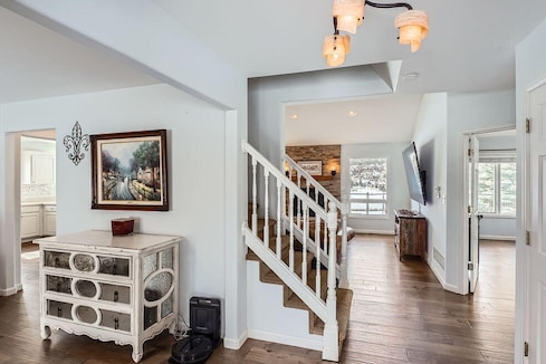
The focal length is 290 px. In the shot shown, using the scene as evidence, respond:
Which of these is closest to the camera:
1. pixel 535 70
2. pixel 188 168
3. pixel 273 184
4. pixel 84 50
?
pixel 535 70

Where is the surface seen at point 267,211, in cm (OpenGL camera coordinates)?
(-4, -26, -260)

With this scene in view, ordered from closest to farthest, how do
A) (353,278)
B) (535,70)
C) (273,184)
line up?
(535,70) < (273,184) < (353,278)

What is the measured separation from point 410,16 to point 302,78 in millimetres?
2053

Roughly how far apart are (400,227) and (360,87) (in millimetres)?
3146

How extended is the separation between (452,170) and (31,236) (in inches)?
323

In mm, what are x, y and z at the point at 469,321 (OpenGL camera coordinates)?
(1991, -1405, -2871)

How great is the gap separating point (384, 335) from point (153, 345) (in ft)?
6.76

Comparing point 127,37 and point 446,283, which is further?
point 446,283

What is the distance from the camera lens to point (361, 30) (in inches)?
71.0

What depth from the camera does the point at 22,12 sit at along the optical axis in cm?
109

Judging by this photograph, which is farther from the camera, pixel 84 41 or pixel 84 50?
pixel 84 50

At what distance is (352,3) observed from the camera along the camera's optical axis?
3.55 feet

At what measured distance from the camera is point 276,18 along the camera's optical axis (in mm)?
1692

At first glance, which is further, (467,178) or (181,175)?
(467,178)

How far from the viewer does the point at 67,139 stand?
10.7 feet

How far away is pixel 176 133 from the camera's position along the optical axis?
280 centimetres

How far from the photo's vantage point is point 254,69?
2499 mm

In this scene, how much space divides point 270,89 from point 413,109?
3.80 m

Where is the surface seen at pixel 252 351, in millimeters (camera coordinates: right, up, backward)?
(-163, -1414, -2451)

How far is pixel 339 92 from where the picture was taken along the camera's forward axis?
303 cm

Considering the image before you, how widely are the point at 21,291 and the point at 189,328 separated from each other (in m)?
2.72

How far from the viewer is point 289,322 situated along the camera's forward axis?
2528 millimetres
